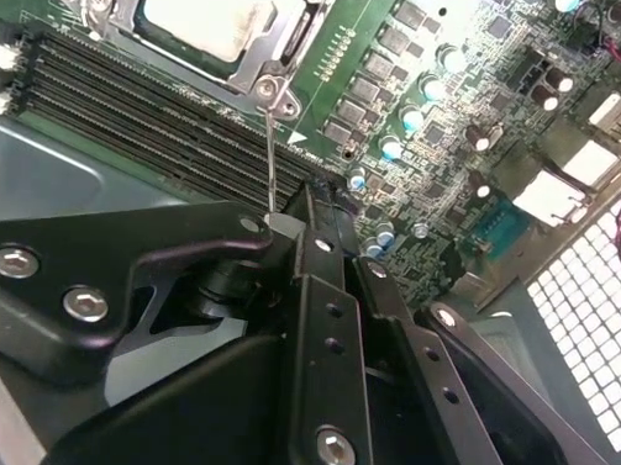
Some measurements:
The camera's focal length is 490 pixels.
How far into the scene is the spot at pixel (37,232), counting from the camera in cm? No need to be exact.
8
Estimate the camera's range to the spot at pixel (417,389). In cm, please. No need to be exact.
8
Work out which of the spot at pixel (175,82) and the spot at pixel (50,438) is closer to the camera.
spot at pixel (50,438)
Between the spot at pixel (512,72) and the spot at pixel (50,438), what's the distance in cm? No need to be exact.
20
